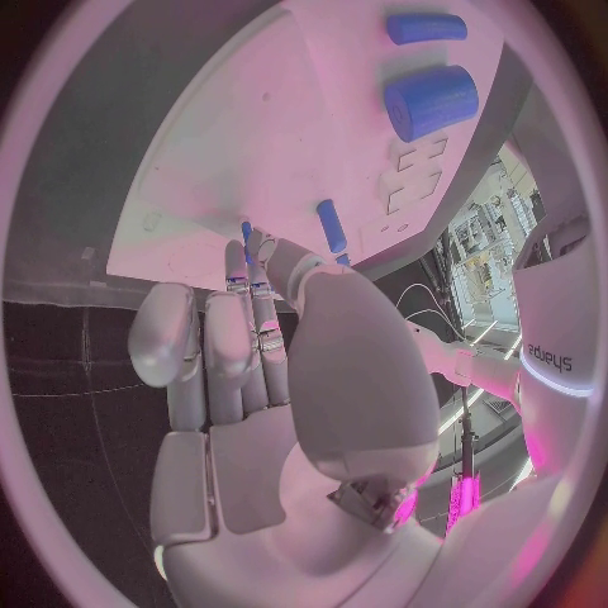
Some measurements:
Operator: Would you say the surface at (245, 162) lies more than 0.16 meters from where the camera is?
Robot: no
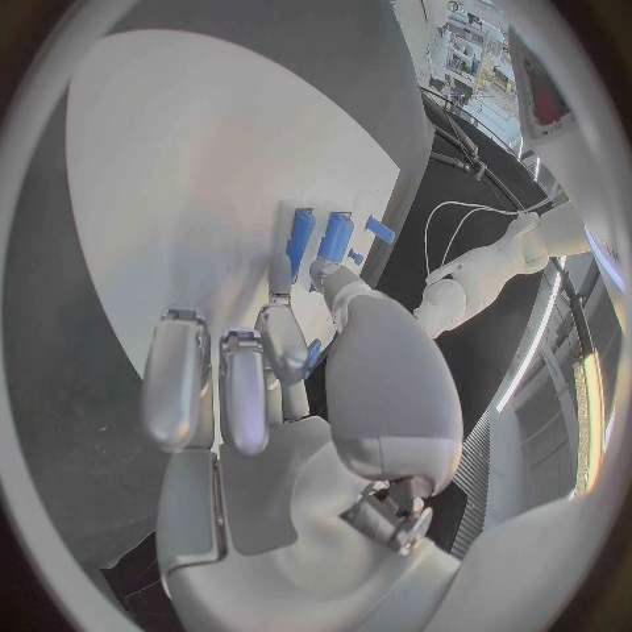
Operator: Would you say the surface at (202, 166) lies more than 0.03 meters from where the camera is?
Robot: yes
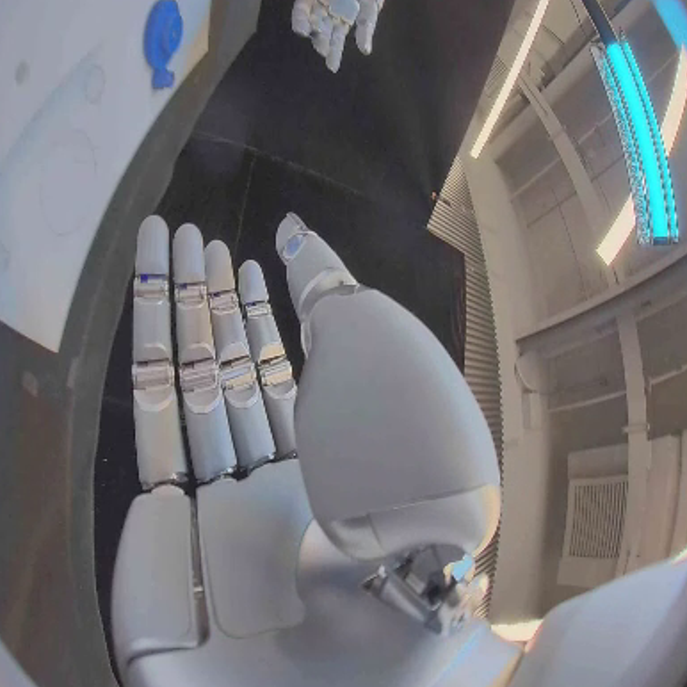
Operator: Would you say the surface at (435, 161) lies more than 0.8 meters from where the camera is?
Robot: yes
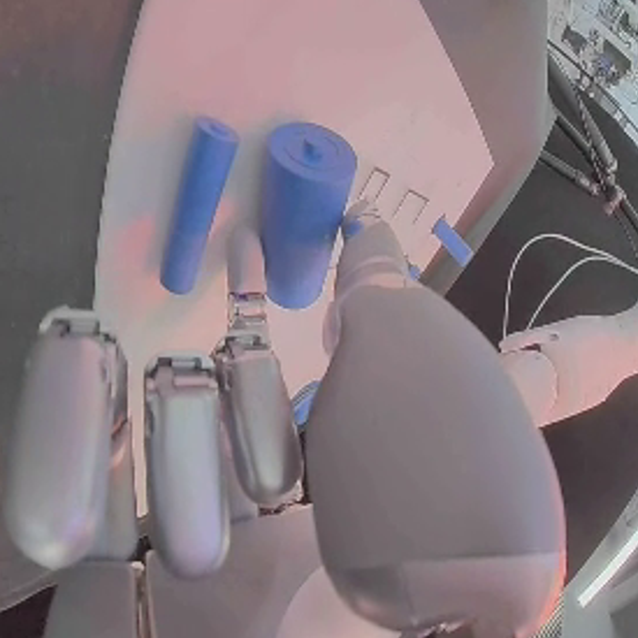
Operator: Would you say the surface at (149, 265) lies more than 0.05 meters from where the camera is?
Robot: yes
